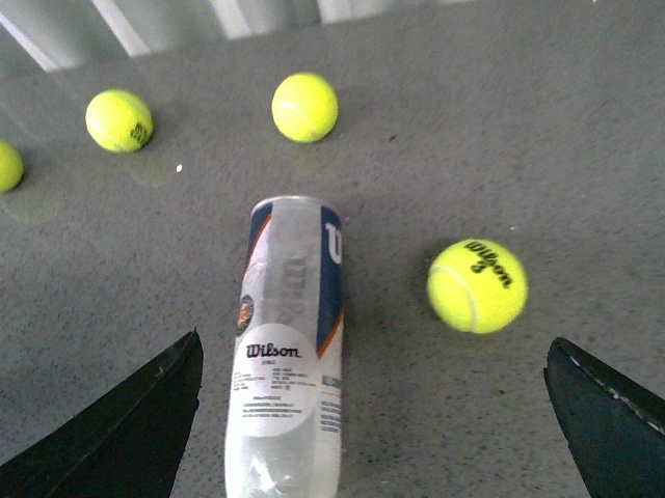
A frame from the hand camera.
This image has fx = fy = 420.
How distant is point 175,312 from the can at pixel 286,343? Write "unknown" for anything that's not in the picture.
16.2 cm.
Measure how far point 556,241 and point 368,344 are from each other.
17.8 cm.
